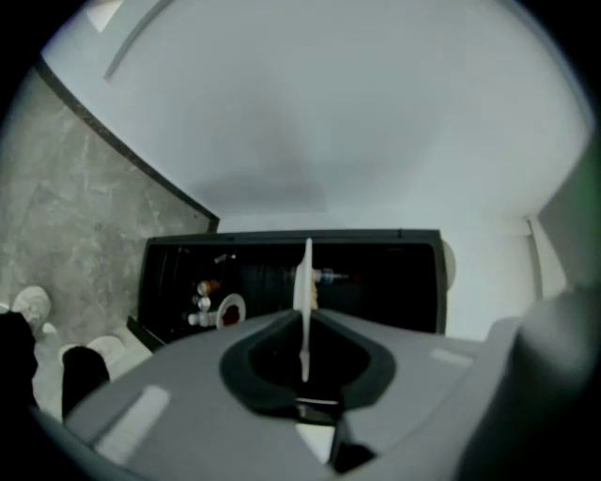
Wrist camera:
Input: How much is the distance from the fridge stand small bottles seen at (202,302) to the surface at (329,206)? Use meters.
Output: That's roughly 0.715 m.
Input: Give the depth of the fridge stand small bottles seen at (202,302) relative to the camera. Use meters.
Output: 0.475 m or so.
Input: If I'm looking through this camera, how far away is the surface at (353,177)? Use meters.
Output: About 0.493 m from the camera.
